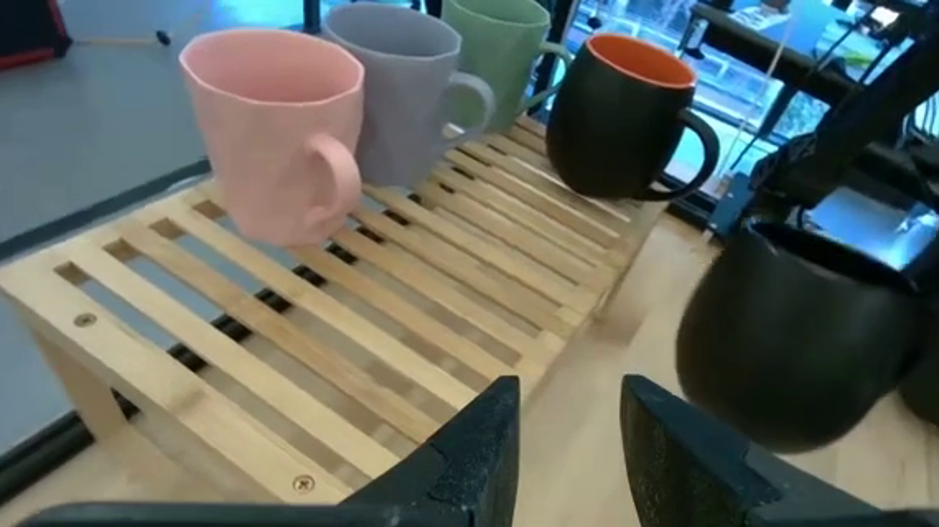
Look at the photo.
- Jaw opening for the red-lined dark mug seen at (621, 116)? Answer in cm.
= 11.0
- closer to camera: the red-lined dark mug seen at (621, 116) or the pink mug seen at (274, 81)?
= pink mug
- Checking: how far is the green mug seen at (501, 25) from my camera right now? Answer in cm.
= 40.1
